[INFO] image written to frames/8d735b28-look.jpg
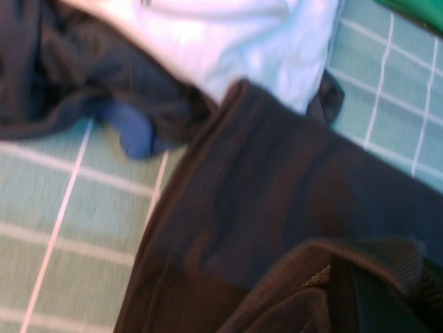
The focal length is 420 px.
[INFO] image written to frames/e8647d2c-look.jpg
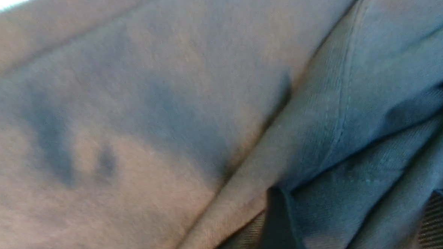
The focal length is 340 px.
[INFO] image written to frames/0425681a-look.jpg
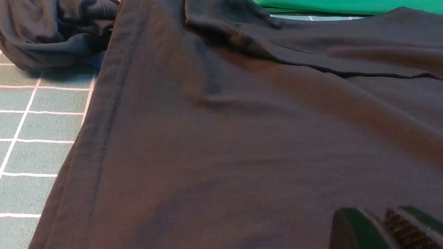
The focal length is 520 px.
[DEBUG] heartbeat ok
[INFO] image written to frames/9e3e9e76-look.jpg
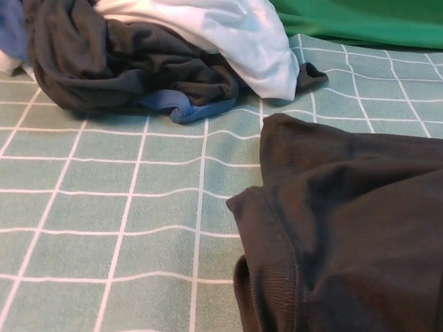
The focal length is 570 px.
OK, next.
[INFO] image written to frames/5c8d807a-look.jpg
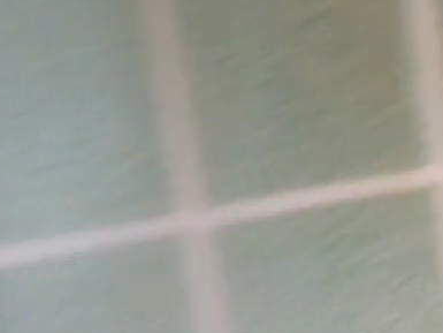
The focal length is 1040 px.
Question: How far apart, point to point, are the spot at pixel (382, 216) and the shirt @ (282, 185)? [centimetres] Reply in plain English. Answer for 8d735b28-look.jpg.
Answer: Best guess: 8.4cm.

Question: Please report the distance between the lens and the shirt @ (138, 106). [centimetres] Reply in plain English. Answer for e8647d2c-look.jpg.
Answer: The camera is 11.3cm from the shirt @ (138, 106).

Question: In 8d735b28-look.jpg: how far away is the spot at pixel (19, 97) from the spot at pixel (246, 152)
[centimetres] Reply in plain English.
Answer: Straight line: 13.2cm.

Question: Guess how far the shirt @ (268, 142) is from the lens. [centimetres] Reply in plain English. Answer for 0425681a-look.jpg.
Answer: That's 39.6cm.

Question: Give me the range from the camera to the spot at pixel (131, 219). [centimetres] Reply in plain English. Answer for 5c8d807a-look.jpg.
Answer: 17.3cm or so.

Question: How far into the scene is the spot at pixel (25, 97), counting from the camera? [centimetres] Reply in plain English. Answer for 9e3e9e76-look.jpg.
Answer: Roughly 48.5cm.

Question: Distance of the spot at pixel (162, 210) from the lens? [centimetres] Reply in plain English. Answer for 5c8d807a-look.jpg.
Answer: 17.2cm, roughly.

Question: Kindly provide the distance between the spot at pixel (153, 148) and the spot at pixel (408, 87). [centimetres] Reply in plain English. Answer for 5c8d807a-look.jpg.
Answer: Straight line: 4.2cm.

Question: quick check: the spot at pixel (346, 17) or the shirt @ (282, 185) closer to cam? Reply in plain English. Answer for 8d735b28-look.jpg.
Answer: The shirt @ (282, 185) is in front.

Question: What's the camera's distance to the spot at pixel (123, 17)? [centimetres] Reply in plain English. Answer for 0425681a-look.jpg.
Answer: The depth is 45.2cm.

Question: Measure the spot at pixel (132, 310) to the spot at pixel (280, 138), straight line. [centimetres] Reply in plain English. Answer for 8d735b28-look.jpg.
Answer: About 13.6cm.

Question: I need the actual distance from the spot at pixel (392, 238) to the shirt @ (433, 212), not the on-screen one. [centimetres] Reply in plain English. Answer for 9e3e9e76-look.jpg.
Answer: My estimate is 3.6cm.

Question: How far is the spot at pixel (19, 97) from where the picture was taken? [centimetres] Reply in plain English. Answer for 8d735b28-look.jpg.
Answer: Maybe 17.2cm.

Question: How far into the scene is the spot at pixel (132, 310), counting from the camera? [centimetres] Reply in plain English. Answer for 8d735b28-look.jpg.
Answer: Around 23.3cm.

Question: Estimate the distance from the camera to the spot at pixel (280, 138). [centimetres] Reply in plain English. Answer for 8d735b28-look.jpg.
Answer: It's 26.7cm away.

